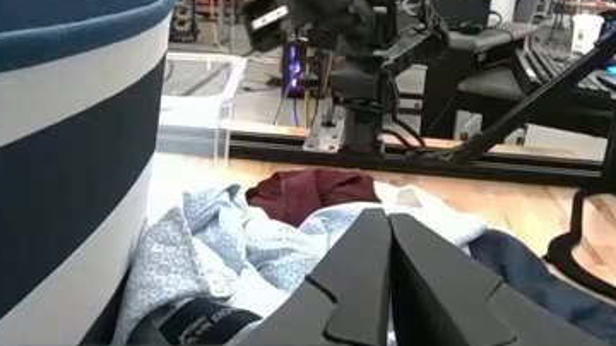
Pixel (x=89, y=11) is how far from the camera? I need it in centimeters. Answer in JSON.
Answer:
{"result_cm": 35.7}
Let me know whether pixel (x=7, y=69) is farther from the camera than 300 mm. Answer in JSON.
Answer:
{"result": false}
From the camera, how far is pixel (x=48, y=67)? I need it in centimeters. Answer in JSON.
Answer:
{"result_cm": 18.2}
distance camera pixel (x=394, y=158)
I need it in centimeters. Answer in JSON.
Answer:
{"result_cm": 94.8}
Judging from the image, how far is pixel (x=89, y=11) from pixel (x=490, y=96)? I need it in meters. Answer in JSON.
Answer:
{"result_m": 1.222}
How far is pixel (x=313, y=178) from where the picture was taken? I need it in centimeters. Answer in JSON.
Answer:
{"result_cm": 65.7}
